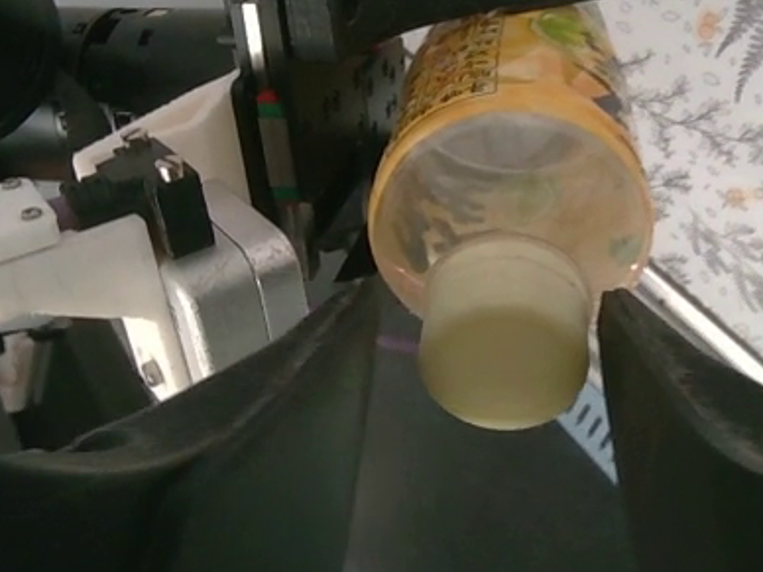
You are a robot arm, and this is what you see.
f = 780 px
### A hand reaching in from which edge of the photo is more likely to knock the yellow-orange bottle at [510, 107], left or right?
right

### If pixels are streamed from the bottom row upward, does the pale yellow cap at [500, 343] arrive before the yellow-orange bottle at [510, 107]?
yes

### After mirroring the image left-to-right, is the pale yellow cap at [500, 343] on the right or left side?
left

